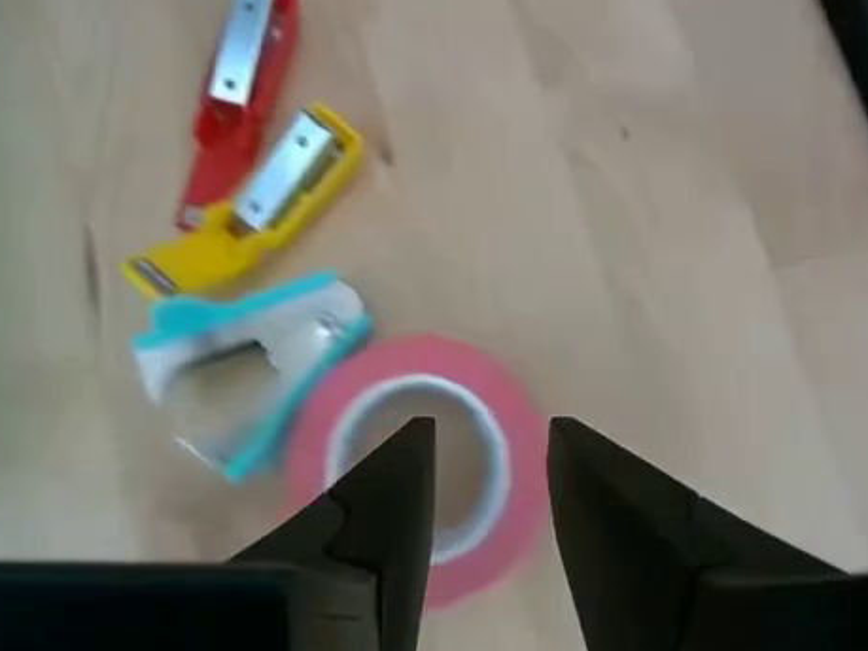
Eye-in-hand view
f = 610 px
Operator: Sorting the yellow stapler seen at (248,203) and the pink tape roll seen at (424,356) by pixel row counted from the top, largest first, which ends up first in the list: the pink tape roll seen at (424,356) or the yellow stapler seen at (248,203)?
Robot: The pink tape roll.
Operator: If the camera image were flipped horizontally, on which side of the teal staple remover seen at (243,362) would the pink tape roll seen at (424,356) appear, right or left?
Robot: Left.
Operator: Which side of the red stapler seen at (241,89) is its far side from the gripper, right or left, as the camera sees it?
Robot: Left.
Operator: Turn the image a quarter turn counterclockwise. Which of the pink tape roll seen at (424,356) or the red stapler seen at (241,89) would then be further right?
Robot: The pink tape roll.
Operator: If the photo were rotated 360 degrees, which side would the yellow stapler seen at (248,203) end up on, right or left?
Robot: Left.
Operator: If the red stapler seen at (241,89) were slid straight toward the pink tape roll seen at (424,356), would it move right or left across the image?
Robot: Right.
